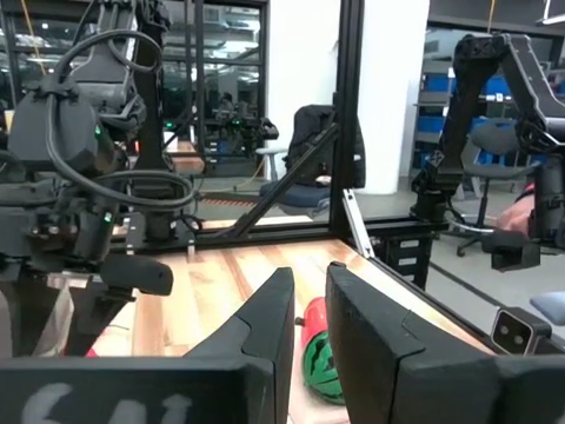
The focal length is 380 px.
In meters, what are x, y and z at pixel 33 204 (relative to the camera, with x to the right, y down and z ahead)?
(-0.197, -0.006, 0.294)

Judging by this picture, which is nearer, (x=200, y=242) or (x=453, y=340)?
(x=453, y=340)

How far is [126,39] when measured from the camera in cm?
39.2

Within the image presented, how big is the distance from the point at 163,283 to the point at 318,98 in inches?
164.69

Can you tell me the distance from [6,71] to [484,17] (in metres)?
5.218

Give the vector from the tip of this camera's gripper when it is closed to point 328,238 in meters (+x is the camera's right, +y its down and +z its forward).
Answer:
(0.091, 0.036, 0.702)

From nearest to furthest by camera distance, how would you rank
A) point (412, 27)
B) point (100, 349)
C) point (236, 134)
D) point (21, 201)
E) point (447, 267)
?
point (21, 201) < point (100, 349) < point (236, 134) < point (447, 267) < point (412, 27)

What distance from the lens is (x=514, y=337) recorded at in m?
0.423

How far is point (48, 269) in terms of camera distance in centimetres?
31.3

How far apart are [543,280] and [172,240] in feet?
9.332

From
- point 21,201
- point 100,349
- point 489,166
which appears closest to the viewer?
point 21,201

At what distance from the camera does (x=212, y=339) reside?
0.212ft

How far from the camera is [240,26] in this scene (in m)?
4.124

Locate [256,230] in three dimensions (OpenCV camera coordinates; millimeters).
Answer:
(-55, 38, 783)

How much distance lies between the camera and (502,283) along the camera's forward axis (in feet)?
8.601

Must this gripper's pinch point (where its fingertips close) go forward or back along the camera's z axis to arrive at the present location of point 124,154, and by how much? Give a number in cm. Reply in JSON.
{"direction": "forward", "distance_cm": 24.6}

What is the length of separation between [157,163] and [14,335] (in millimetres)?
367

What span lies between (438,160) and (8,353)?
796mm

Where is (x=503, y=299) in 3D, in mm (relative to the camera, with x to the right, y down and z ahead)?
(1369, 546, 2387)

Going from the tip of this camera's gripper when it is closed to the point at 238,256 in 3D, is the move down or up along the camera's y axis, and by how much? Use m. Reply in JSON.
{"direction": "down", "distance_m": 0.061}

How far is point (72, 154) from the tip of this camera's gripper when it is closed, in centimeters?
24.3

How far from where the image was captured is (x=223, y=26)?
4083 mm

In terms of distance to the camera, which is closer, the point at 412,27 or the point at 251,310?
the point at 251,310

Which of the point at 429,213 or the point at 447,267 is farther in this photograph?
the point at 447,267

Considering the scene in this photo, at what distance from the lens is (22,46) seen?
3.346m

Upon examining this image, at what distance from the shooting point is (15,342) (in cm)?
31.8

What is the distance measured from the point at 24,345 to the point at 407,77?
452.9cm
